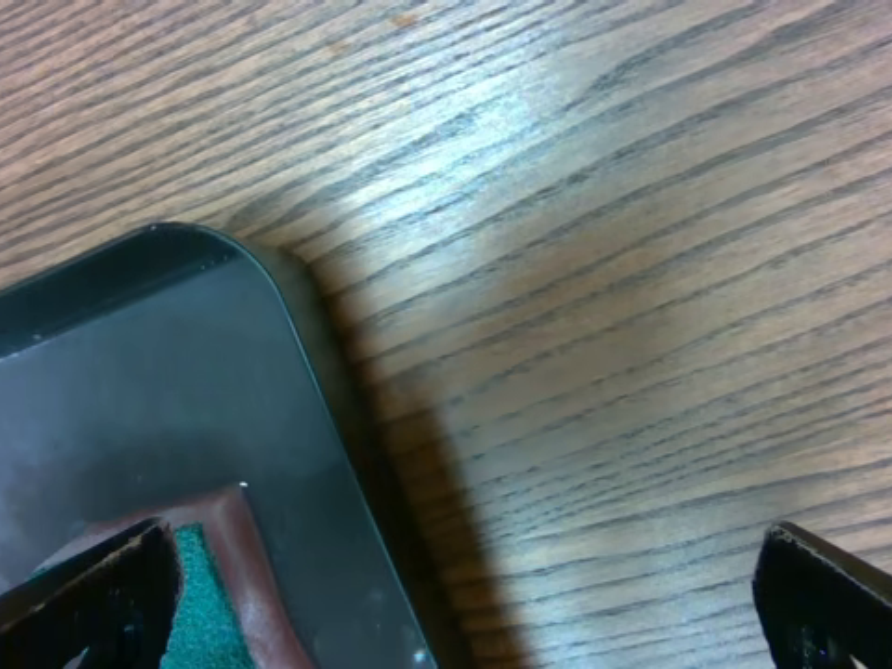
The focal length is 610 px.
Is the sponge near (x=203, y=595) less than 2.4 inches from the gripper's fingertips?
Answer: no
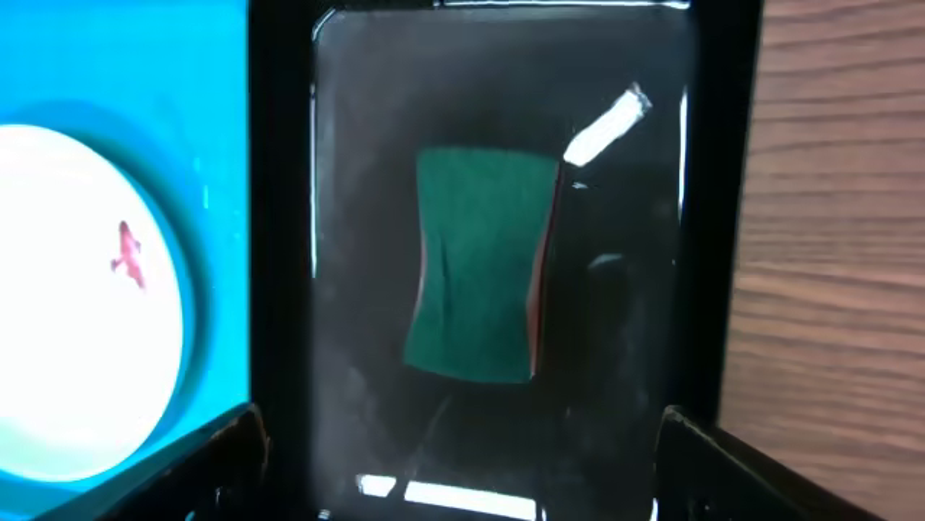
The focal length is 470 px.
Is the green sponge near (x=479, y=268) less than 3 inches from the gripper's fingertips?
Answer: no
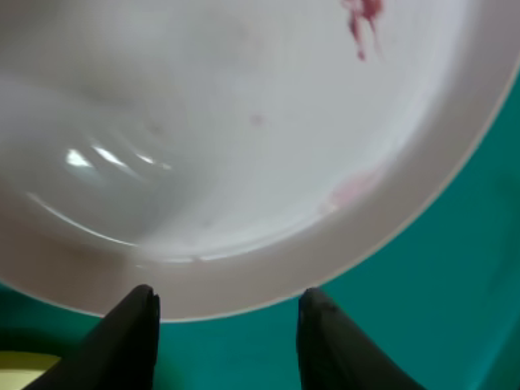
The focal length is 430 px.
Is the white plate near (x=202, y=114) less than 1.8 inches from the gripper's fingertips?
Answer: no
